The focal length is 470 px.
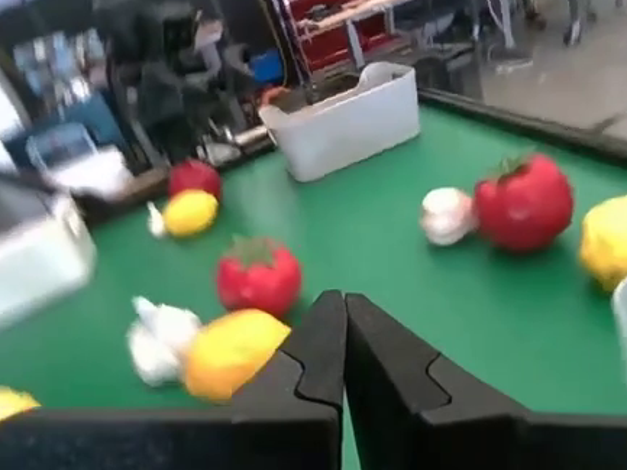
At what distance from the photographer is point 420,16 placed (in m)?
3.55

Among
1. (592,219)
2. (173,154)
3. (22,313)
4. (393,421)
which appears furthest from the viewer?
(173,154)

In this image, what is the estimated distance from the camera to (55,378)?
0.41 meters

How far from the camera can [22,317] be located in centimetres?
54.2

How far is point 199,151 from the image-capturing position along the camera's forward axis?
2.403 ft

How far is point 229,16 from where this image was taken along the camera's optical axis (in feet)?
12.95

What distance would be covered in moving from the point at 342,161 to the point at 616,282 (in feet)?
1.19

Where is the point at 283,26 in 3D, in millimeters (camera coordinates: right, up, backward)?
(-264, 1797, -4011)

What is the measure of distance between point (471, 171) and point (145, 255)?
0.39m

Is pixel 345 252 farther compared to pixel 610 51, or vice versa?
pixel 610 51

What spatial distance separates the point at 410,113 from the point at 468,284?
12.12 inches

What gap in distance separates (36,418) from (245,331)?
279 mm

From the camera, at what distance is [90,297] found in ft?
1.73

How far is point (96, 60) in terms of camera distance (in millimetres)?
2767

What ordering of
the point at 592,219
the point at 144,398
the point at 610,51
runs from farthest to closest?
the point at 610,51 → the point at 144,398 → the point at 592,219

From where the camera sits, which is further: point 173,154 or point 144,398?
point 173,154

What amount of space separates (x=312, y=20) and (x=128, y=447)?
3738mm

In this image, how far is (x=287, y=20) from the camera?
3.99 m

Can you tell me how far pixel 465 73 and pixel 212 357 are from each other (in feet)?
7.70

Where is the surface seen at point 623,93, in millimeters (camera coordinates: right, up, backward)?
(1630, 748, -2486)

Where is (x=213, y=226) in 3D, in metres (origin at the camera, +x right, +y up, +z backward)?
(-0.126, 0.011, -0.588)

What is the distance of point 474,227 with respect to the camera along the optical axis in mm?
381

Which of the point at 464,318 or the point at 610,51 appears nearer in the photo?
the point at 464,318
